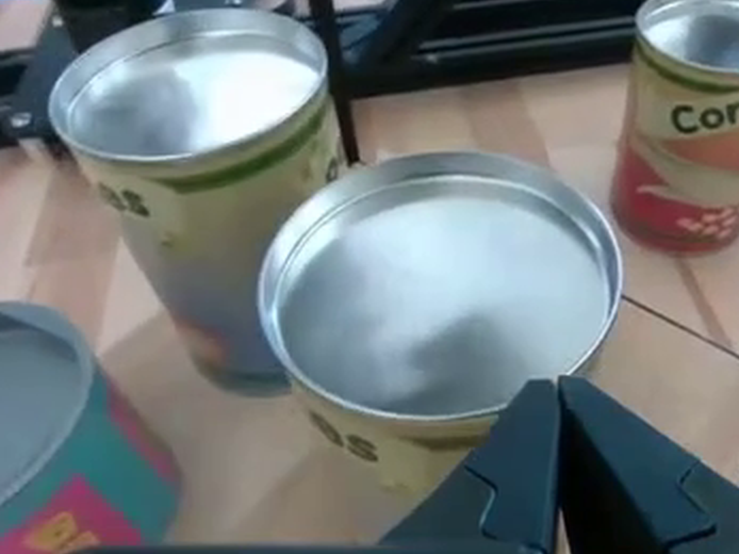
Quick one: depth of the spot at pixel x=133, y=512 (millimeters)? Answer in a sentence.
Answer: The z-distance from the camera to the spot at pixel x=133, y=512 is 192 millimeters.
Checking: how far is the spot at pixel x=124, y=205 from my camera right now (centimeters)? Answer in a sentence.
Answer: The distance between the lens and the spot at pixel x=124, y=205 is 16.5 centimeters.
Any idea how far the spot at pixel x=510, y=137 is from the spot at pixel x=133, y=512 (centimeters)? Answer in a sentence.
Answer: The estimated distance from the spot at pixel x=133, y=512 to the spot at pixel x=510, y=137 is 24.6 centimeters.
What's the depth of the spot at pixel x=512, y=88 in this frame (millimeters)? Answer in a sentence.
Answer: The distance between the lens and the spot at pixel x=512, y=88 is 377 millimeters.
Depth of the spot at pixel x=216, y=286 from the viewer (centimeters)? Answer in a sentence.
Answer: Measured from the camera, the spot at pixel x=216, y=286 is 18.4 centimeters away.
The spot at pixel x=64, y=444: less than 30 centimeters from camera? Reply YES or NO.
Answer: YES
